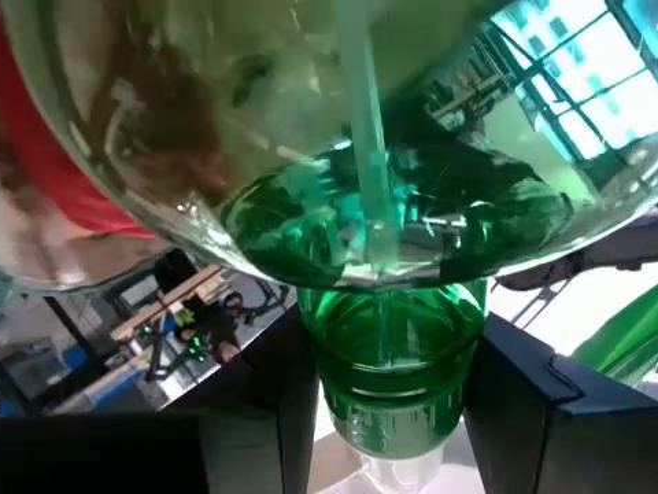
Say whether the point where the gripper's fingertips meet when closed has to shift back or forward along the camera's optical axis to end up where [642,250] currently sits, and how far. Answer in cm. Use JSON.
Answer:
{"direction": "forward", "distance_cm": 25.2}

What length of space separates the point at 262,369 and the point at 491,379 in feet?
0.129

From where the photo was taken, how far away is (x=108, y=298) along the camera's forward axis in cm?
292.4

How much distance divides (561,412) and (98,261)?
0.512 ft

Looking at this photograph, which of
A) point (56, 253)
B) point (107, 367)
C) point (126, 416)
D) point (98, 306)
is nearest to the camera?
point (126, 416)

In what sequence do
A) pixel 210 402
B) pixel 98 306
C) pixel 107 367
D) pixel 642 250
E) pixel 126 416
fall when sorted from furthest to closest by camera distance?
pixel 107 367
pixel 98 306
pixel 642 250
pixel 210 402
pixel 126 416

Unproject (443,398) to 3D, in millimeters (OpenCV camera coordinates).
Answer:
(22, 29, 85)

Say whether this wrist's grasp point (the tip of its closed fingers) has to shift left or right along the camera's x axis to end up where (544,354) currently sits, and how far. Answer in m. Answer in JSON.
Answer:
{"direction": "right", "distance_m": 0.020}

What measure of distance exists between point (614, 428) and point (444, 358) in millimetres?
35

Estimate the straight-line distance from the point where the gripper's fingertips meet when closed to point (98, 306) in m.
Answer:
3.064

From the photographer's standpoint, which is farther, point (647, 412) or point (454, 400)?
point (454, 400)

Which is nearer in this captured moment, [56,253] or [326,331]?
[326,331]

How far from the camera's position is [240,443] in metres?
0.047

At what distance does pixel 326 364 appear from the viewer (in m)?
0.086

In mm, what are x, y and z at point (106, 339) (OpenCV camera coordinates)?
(-1516, 631, 3111)

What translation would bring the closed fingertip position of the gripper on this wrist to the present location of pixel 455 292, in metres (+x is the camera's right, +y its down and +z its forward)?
(0.007, -0.009, -0.028)

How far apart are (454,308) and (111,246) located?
0.138 m

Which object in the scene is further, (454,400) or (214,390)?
(454,400)

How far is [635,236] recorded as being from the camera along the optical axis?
14.23 inches

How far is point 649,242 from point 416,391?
1.237 ft

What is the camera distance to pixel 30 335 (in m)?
3.293

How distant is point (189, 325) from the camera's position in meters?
3.161

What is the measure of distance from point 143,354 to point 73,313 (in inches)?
21.54

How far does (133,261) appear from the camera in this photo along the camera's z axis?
18.0 centimetres

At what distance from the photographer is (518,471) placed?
6.8 cm

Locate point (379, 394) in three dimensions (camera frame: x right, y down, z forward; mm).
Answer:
(9, 27, 83)

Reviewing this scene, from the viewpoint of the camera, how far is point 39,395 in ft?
9.736
